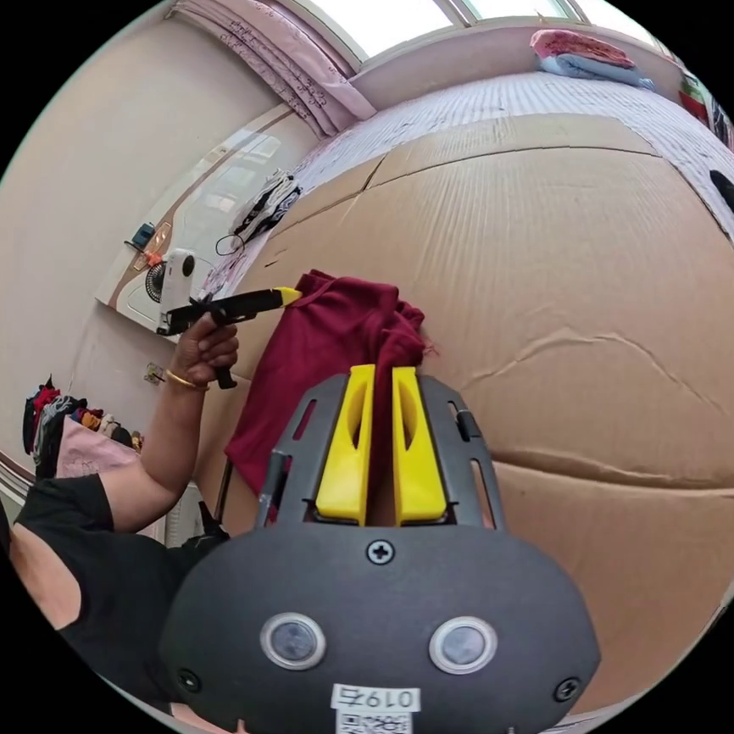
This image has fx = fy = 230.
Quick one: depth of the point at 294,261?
Around 71.5cm.
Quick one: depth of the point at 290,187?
Around 127.8cm.
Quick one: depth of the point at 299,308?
Around 43.1cm.
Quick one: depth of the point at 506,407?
Around 21.3cm.
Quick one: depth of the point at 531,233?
Around 26.4cm.
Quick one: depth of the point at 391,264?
Around 41.0cm.
